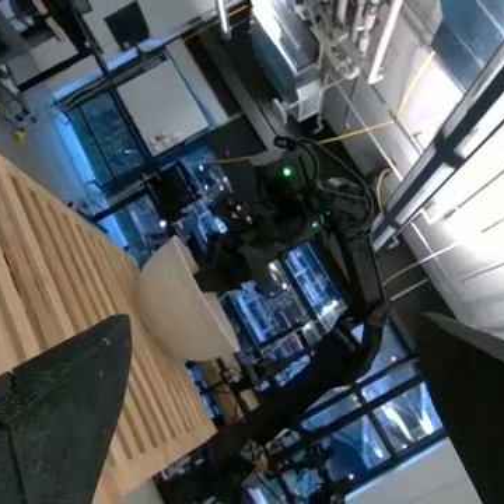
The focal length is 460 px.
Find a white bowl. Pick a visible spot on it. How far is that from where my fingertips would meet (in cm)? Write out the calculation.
Where the fingertips would meet: pixel (276, 336), depth ≈ 11.0 cm
White bowl: pixel (184, 317), depth ≈ 49.6 cm
Forward = object depth - fingertip depth = 49.6 - 11.0 = 38.6 cm
Right of the fingertips ≈ -6.4 cm
Down from the fingertips ≈ 4.7 cm
Total distance = sqrt(forward^2 + right^2 + down^2) = sqrt(38.6^2 + (-6.4)^2 + 4.7^2) = 39.4 cm
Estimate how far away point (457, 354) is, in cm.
8.9
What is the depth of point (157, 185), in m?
4.794
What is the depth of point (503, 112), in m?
2.223
